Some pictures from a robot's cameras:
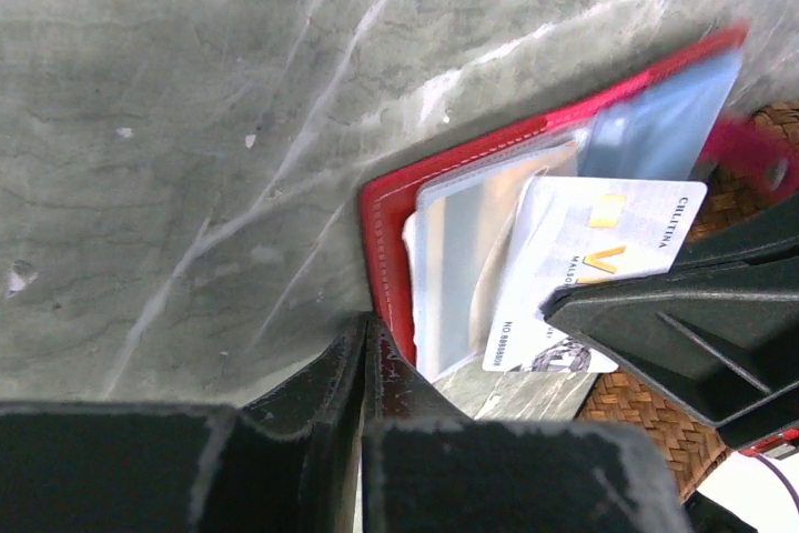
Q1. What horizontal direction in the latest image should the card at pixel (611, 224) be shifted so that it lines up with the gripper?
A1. left

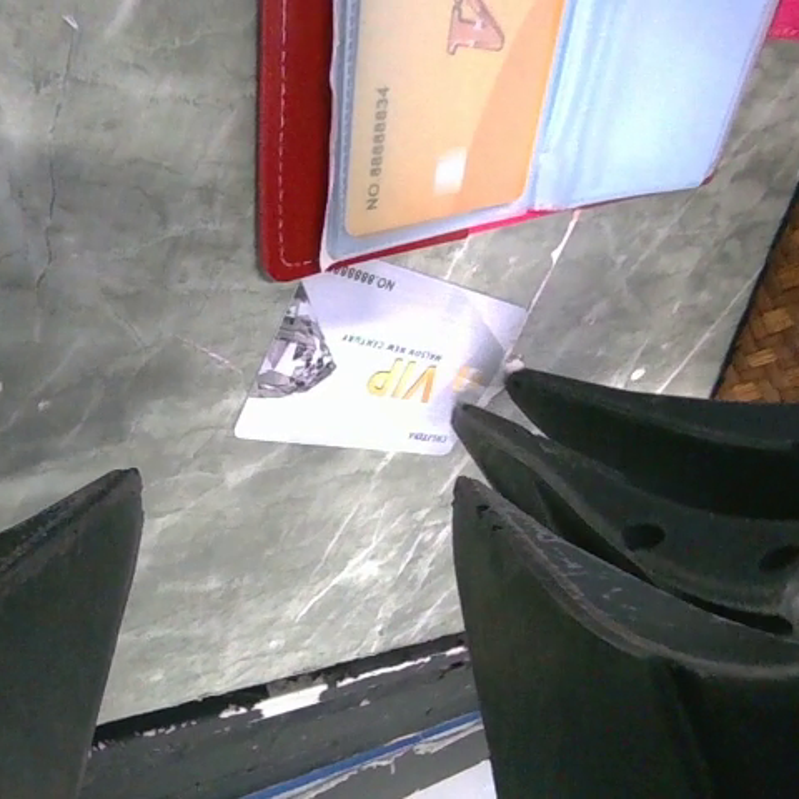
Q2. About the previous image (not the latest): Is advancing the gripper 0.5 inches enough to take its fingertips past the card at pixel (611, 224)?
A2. no

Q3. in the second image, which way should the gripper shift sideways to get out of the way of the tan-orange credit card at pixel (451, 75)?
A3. left

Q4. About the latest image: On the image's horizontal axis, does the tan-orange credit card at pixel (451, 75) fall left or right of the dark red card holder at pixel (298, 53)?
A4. right

